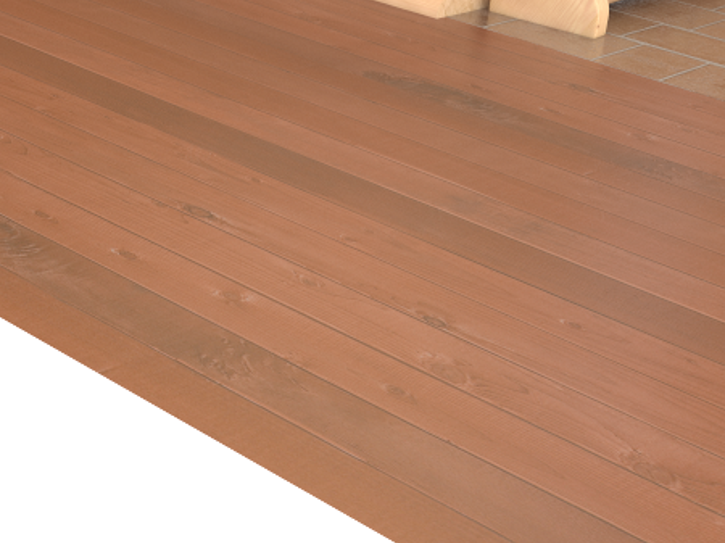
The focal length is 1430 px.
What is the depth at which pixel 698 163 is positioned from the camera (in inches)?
180

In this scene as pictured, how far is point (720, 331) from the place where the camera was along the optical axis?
3.46 m

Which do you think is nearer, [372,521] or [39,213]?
[372,521]

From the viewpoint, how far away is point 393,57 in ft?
17.5

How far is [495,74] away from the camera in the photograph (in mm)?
5244

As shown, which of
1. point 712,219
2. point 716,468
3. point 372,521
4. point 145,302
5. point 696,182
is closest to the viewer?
point 372,521

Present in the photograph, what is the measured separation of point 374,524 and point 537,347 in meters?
0.85

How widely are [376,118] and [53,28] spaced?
53.3 inches

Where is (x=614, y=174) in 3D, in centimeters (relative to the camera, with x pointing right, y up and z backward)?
(78, 30, -440)

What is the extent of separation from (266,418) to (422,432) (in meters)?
0.32

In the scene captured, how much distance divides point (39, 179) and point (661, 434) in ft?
6.10

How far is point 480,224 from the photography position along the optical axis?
154 inches

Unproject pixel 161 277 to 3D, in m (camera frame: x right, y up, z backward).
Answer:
(-0.48, -0.02, -3.42)

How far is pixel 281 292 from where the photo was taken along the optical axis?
3414 mm

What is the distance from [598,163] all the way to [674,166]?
0.25 m

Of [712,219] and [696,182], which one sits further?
[696,182]

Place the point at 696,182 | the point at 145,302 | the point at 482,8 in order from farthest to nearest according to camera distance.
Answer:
the point at 482,8 > the point at 696,182 > the point at 145,302

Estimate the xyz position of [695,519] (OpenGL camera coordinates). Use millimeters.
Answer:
(630, -470, -2702)

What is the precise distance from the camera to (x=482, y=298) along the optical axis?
11.5 ft

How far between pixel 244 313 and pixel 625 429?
910mm

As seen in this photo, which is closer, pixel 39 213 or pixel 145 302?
pixel 145 302

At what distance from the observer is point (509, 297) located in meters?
3.52

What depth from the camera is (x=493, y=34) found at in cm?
576
